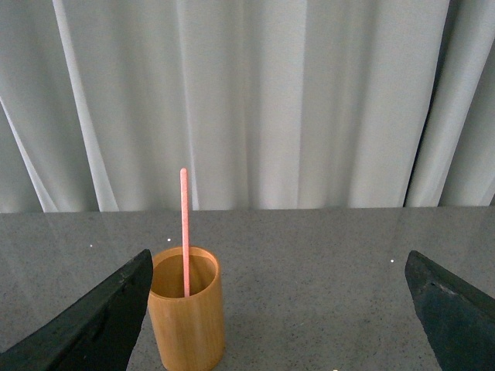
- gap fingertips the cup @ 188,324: 23.6 centimetres
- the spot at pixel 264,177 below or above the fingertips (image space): above
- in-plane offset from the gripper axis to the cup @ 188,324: left by 6.6 centimetres and down by 19.4 centimetres
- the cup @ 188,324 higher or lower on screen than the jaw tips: lower
